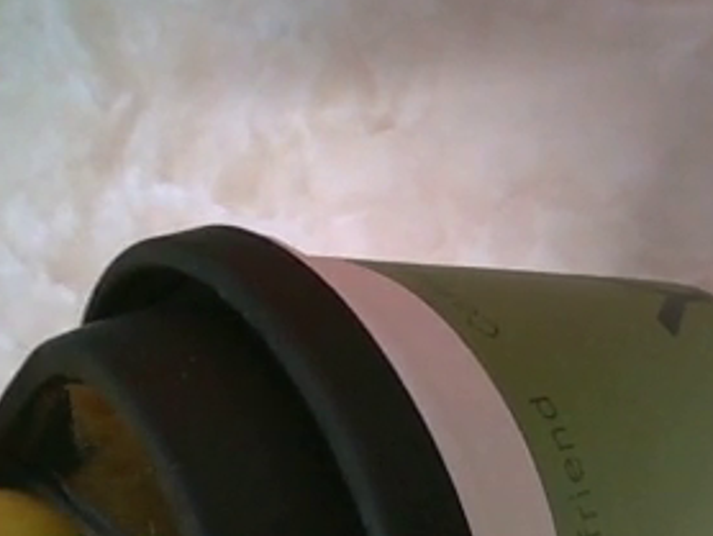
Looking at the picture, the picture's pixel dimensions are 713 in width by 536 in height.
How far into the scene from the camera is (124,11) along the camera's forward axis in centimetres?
36.1

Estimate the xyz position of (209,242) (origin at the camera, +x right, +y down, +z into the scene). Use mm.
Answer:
(-16, -3, 117)

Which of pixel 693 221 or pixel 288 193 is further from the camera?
pixel 288 193

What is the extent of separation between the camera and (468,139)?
240 millimetres

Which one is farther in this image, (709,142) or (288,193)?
(288,193)

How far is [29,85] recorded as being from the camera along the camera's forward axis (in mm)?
426

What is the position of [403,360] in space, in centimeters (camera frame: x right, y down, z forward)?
(0.5, 1.0, 10.5)

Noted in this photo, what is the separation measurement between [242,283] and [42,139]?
0.334 meters

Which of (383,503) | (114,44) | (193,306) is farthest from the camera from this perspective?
(114,44)

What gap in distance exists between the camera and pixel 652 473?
0.122 metres

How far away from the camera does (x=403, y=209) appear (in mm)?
259

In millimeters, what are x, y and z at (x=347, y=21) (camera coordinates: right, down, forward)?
(-2, -65, 272)

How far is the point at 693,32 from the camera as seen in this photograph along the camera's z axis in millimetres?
193

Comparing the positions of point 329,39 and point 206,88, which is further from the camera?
point 206,88

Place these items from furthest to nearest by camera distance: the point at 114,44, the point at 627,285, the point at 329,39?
the point at 114,44, the point at 329,39, the point at 627,285

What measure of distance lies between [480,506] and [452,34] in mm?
164

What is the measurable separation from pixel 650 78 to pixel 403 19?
76 millimetres

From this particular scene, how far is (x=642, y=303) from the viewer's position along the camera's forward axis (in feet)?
0.493

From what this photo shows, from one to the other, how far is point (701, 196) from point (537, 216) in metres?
0.042

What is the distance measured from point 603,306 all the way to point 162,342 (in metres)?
0.065

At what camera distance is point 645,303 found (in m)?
0.151

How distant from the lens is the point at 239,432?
0.101 m
